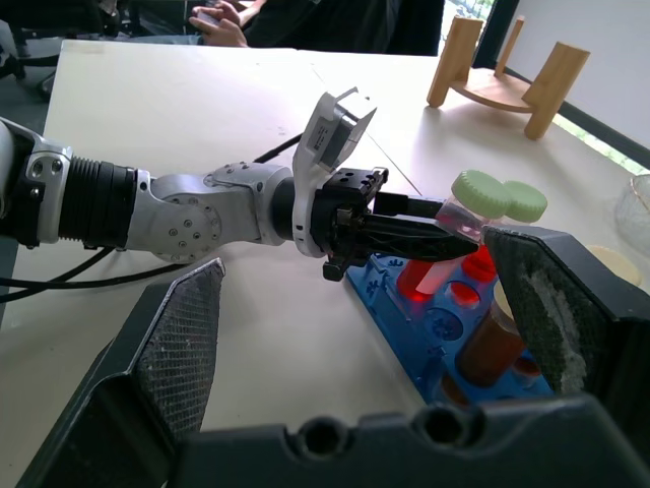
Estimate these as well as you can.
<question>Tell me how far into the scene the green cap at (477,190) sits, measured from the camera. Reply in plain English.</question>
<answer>From where the picture was taken, the green cap at (477,190) is about 226mm away.</answer>
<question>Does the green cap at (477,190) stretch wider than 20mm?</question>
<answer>yes</answer>
